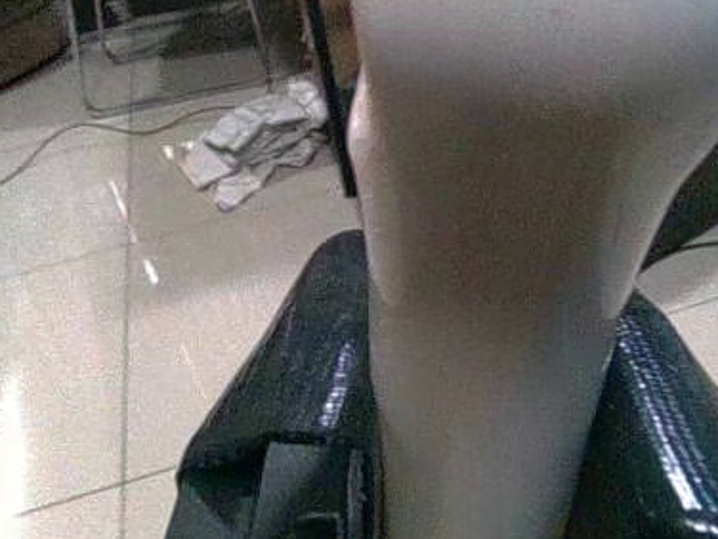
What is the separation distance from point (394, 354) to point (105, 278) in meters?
1.187

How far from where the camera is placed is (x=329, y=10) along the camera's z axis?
1.155m

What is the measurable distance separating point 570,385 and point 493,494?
1.3cm

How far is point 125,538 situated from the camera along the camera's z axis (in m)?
0.851

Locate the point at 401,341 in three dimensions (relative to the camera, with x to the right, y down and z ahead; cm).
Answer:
(0.3, 0.6, 6.2)

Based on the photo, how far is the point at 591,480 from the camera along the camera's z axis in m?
0.068

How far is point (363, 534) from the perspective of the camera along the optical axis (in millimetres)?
65

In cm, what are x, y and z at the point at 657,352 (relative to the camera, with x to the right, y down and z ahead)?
(2.6, 0.7, 6.7)

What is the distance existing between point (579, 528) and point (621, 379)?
1.5 centimetres

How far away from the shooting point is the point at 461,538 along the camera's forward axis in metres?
0.073

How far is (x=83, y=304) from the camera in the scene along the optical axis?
45.19 inches

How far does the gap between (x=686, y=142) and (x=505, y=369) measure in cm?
2.2

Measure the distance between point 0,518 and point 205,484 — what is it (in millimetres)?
950

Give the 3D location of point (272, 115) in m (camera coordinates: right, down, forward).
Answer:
(-0.144, -0.258, 1.297)

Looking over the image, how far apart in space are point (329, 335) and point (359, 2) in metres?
0.028

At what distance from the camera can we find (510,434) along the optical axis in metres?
0.064

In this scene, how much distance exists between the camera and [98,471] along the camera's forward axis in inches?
36.17

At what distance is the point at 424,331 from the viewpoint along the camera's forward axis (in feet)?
0.195
